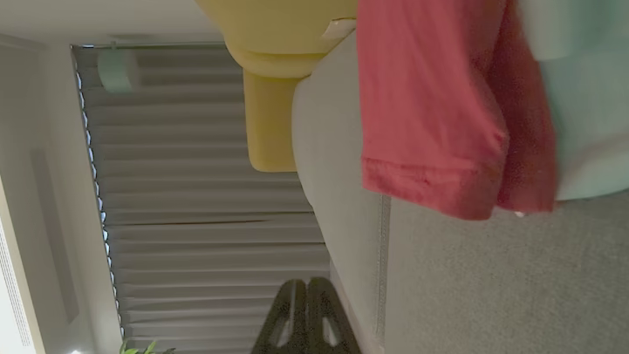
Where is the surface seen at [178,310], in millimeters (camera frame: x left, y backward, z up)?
(1349, -4062, -1312)

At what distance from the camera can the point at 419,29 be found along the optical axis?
17.5cm

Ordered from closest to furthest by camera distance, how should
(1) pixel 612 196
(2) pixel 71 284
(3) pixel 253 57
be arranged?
(1) pixel 612 196, (3) pixel 253 57, (2) pixel 71 284

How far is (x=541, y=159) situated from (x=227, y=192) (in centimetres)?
390.1

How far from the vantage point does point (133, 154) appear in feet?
12.628

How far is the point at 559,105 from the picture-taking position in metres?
0.152

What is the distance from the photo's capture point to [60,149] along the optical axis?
3.757 metres

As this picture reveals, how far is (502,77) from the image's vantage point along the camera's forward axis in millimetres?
156

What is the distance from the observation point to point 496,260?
21.1 centimetres

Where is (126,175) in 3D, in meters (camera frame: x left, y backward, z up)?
(1.679, -3.866, 0.011)

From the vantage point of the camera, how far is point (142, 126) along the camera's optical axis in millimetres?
3823

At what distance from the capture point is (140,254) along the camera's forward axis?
12.999 feet

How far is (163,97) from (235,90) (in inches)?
24.28

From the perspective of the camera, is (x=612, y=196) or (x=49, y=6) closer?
(x=612, y=196)

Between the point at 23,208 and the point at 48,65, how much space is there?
48.09 inches

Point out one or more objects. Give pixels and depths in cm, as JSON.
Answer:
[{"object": "red garment", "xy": [441, 57], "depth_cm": 16.6}]

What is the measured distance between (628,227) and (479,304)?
0.325ft

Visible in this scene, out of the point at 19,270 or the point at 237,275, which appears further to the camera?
the point at 237,275
